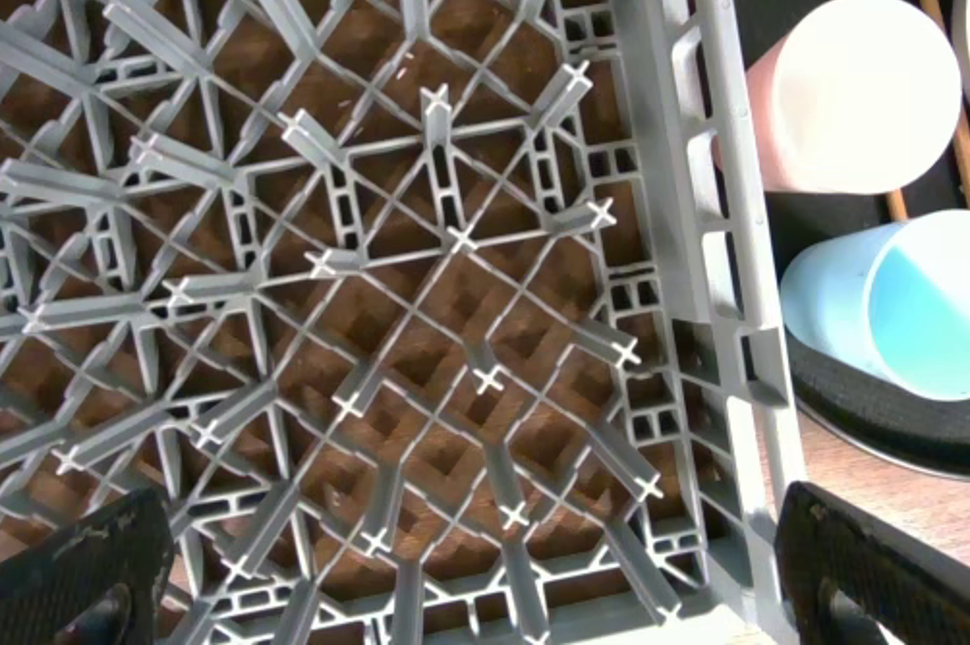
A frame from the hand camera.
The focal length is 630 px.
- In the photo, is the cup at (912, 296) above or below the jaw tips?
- above
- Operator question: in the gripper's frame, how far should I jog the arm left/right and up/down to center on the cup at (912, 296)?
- right by 20.7 cm and down by 5.7 cm
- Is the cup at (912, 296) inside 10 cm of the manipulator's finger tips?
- no
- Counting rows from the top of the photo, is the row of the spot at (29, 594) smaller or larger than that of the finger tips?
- larger
